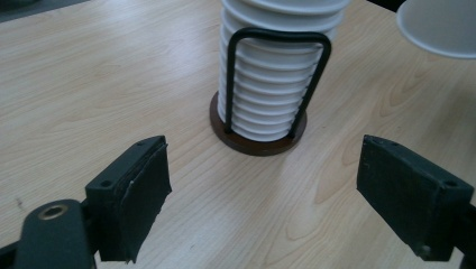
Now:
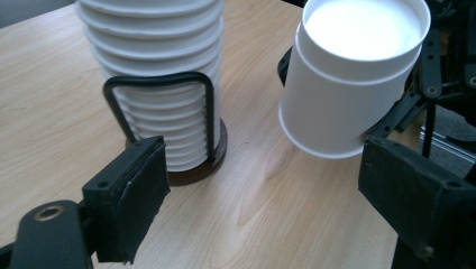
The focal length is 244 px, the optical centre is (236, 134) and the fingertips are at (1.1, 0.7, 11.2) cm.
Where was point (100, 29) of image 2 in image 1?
out of view
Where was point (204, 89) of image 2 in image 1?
[320, 54]
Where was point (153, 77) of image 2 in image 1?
[282, 32]
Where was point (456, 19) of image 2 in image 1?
out of view
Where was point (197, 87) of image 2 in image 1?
[313, 52]
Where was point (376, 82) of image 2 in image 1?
out of view
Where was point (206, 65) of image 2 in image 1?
[329, 30]
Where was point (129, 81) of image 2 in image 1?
[261, 33]
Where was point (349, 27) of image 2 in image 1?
out of view
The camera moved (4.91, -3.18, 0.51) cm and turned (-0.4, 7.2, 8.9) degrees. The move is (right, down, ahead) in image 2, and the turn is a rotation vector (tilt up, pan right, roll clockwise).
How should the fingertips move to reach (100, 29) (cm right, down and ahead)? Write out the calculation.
Same point in image 1: out of view, so can't triangulate
Depth by eye ≈ 13.0 cm
Right of the camera ≈ -7.4 cm
Down from the camera ≈ -5.6 cm
From the fingertips = (right, down, depth) - fingertips = (-7.4, -5.6, 13.0) - (1.1, 0.7, 11.2) = (-8.5, -6.3, 1.8) cm
Would closing now pinch that exact spot? no
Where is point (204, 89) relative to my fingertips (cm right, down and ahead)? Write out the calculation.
Same point in image 1: (320, 54)
Lens distortion: small
With the camera's turn undone = (320, 54) rotated by (0.4, -7.2, -8.9) degrees = (274, 45)
Shift in x = 274 - 204 = 70 px
Pixels from centre = 274 - 236 = 38 px
Depth = (focal length · move right - pixels from centre · move ahead) / shift = (244 · 4.91 - 38 · 0.51) / 70 = (1198.04 - 19.38) / 70 = 1178.66 / 70 = 16.8 cm
Right of the camera = (x - centre x) · depth / focal length = (204 - 236) · 16.8 / 244 = -2.2 cm
Down from the camera = (y - centre y) · depth / focal length = (89 - 134) · 16.8 / 244 = -3.1 cm
From the fingertips = (right, down, depth) - fingertips = (-2.2, -3.1, 16.8) - (1.1, 0.7, 11.2) = (-3.3, -3.8, 5.6) cm
Would closing now pinch that exact spot? no
